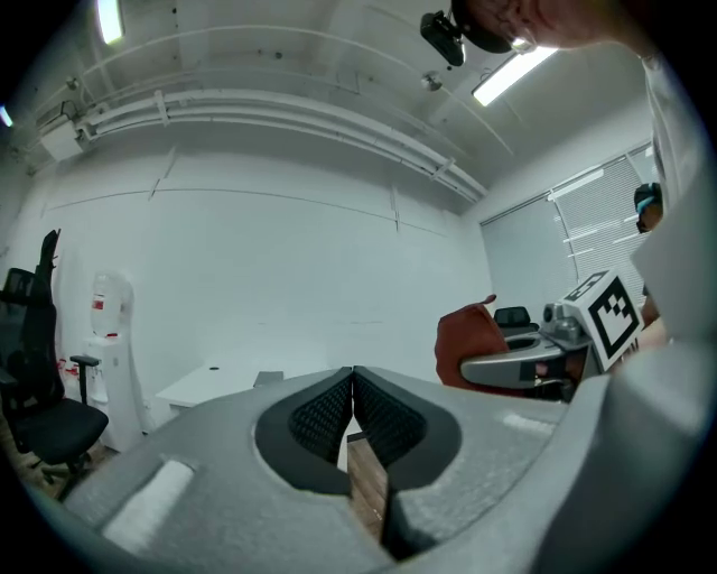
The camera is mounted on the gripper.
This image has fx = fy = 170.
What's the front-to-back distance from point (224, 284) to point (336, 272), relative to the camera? About 37 centimetres
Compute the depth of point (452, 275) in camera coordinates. About 206 centimetres
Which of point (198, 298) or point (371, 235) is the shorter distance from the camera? Point (198, 298)
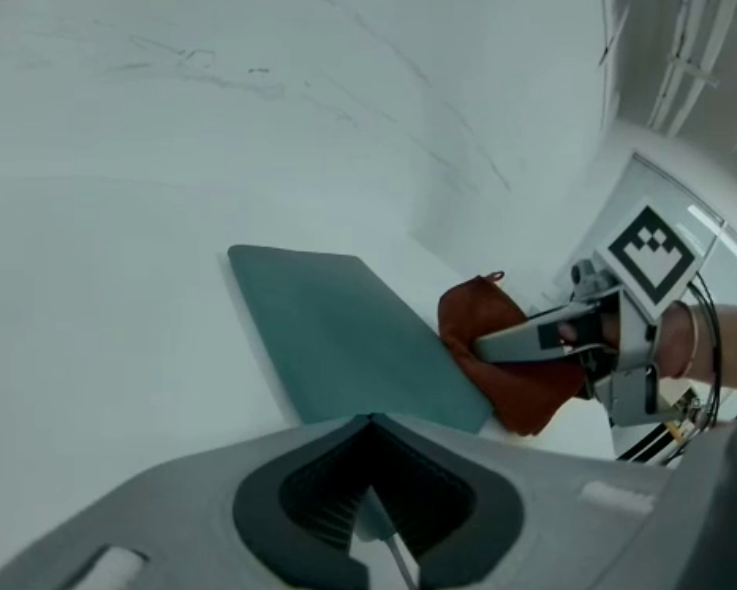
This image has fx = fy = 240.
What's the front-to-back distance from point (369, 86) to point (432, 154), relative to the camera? About 18 centimetres
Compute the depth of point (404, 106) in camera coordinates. About 37 centimetres
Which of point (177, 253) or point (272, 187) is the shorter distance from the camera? Point (177, 253)
